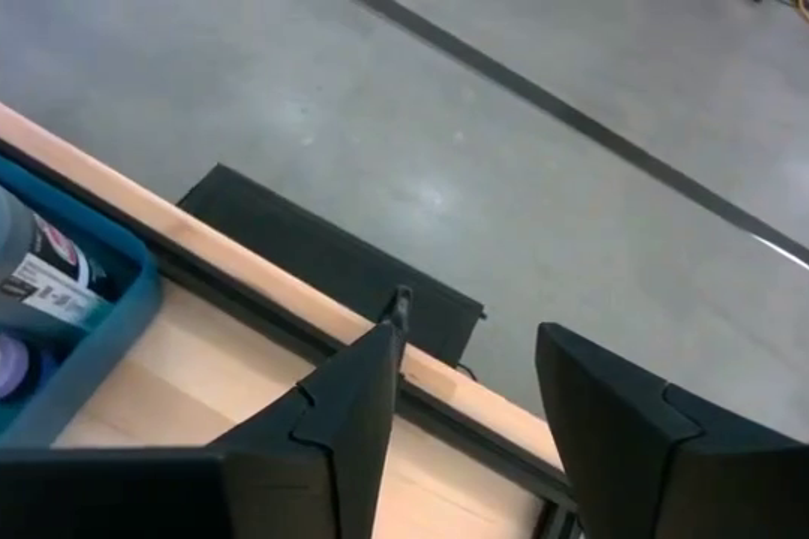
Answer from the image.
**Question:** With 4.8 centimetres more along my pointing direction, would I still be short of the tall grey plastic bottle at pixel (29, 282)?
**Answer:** Yes

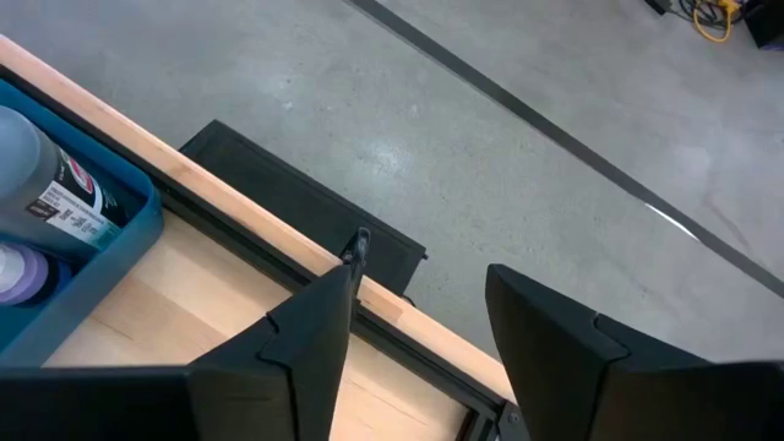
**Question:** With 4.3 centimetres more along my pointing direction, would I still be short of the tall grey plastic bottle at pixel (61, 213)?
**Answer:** Yes

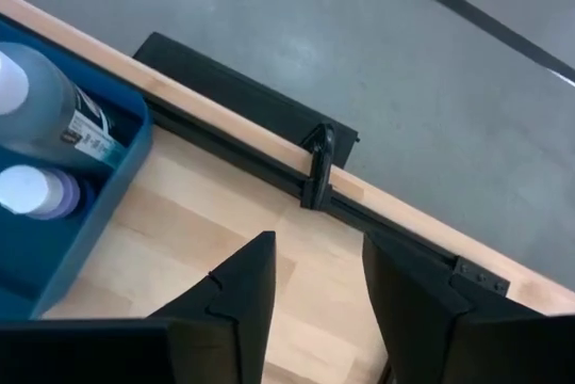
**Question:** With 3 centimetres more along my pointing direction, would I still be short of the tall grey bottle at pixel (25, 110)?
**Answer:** Yes

